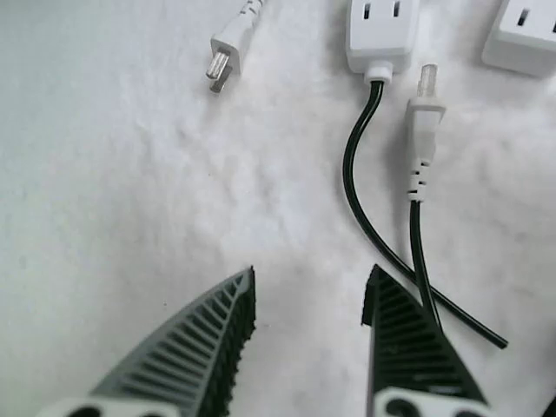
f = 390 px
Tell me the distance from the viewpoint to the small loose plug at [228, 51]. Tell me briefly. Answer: About 15.8 cm from the camera.
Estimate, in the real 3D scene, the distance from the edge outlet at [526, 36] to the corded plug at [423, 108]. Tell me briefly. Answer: The distance is about 4.0 cm.
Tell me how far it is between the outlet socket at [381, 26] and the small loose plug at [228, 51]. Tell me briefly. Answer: It comes to 5.9 cm.
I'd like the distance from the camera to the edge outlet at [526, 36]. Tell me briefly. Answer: Depth: 12.9 cm.
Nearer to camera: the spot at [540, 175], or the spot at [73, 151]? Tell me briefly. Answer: The spot at [540, 175], by the look of it.
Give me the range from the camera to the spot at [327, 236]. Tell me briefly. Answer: I'd estimate 15.0 cm.
